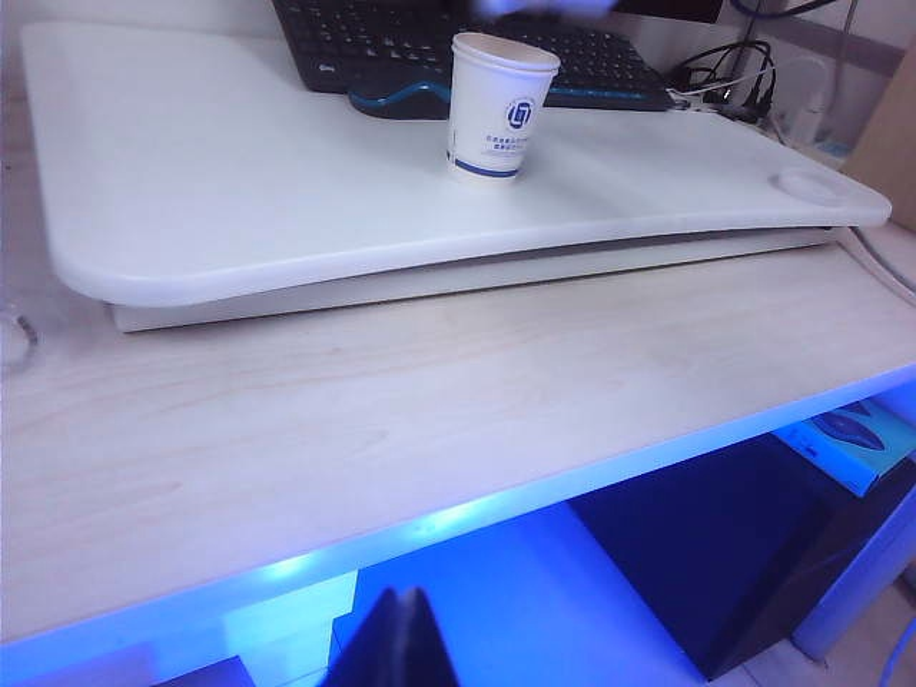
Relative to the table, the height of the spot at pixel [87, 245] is 0.061 meters.
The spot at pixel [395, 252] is 0.053 meters above the table.
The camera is 0.240 meters above the table.
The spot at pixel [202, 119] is 0.061 meters above the table.
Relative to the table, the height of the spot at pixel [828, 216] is 0.053 meters.
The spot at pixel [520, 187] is 0.061 meters above the table.
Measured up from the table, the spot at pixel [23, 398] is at 0.000 meters.
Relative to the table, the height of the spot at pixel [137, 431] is 0.000 meters.
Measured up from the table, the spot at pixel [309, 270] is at 0.052 meters.
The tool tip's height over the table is 0.154 meters.
